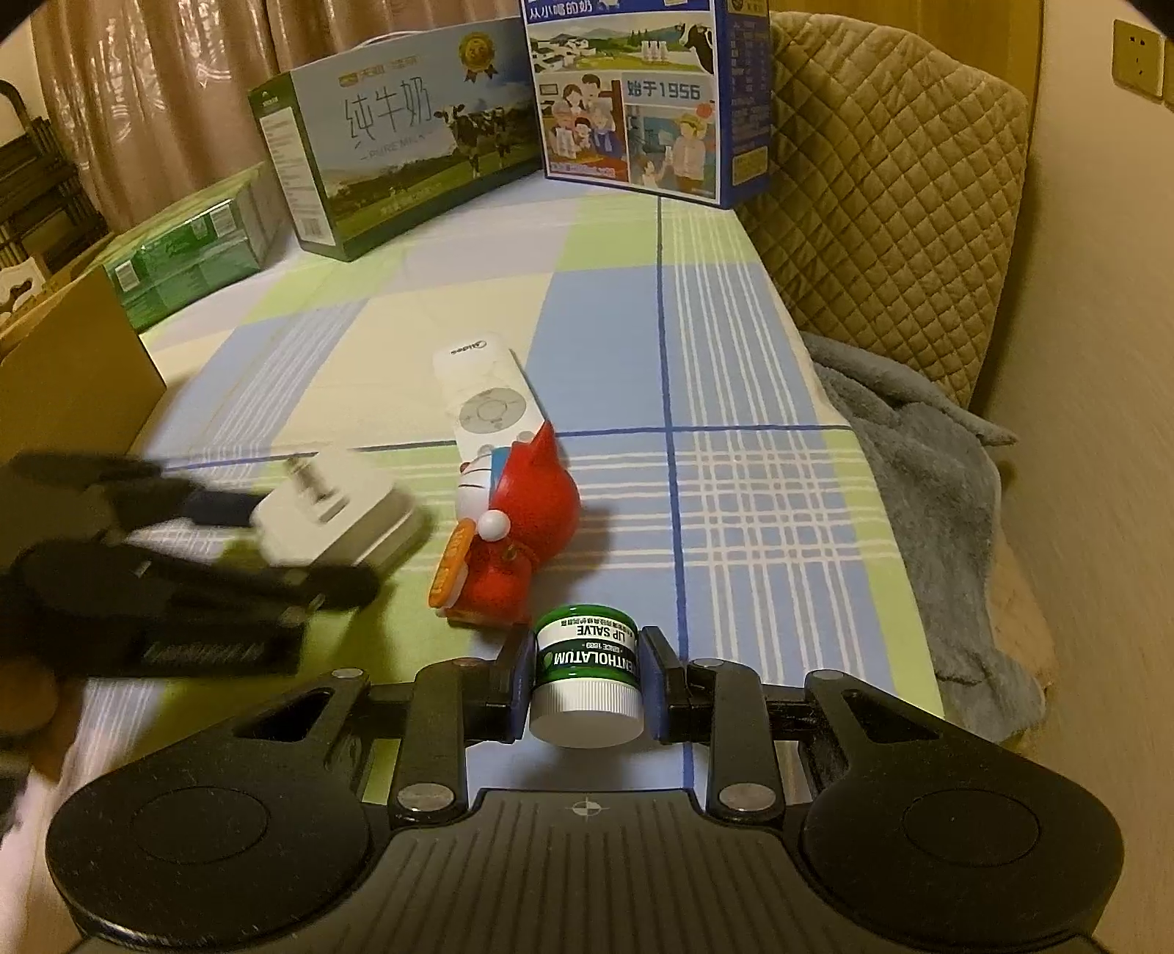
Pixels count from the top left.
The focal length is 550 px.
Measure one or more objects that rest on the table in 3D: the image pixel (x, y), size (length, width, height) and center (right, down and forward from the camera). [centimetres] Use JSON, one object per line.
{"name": "red toy figurine", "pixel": [518, 506], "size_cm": [6.3, 3.8, 4.6], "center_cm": [-2.4, 2.3, 18.7]}

